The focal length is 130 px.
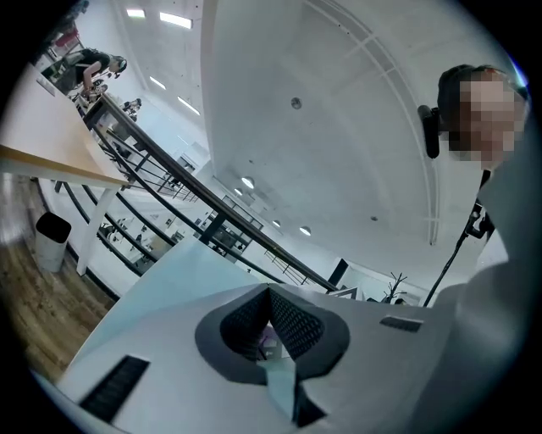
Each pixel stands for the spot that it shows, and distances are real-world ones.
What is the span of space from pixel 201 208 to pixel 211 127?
4851 mm

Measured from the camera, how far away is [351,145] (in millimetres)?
2229

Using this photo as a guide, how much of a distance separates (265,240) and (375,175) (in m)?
2.96

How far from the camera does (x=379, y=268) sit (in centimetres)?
348.7

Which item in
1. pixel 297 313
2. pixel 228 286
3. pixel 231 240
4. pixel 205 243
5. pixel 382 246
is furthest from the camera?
pixel 231 240

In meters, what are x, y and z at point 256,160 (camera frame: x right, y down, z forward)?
(-0.551, -2.024, 4.386)

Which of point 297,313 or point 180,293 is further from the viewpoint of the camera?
point 180,293

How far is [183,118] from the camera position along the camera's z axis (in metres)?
3.66

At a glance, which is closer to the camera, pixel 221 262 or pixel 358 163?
pixel 221 262

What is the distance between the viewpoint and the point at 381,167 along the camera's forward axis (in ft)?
6.91

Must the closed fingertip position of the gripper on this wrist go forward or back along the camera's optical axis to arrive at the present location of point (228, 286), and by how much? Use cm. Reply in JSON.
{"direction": "forward", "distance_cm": 35.1}

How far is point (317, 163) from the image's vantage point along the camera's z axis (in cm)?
309.0

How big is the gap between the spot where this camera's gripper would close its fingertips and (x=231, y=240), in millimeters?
8078

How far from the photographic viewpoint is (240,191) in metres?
6.65

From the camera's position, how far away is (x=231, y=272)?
62.2 cm

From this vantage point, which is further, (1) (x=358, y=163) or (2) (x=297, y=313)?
(1) (x=358, y=163)

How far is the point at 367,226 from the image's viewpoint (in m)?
3.37

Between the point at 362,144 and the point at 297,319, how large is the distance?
10.148 ft

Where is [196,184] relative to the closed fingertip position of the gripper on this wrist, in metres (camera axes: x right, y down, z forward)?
(-0.475, -0.254, 0.605)

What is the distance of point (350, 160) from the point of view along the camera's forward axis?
2.49m

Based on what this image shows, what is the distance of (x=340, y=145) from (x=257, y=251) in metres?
6.82

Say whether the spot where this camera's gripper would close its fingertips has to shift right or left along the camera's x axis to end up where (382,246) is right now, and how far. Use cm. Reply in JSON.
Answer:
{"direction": "right", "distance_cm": 359.3}

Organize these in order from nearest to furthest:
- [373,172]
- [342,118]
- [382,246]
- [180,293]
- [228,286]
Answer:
[180,293]
[228,286]
[342,118]
[373,172]
[382,246]

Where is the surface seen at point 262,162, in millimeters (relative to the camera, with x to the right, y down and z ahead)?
(-329, -1914, 4297)

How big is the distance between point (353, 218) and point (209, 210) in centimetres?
686.2

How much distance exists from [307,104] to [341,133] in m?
0.91

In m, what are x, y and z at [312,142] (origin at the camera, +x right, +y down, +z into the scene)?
(0.968, -1.762, 2.733)
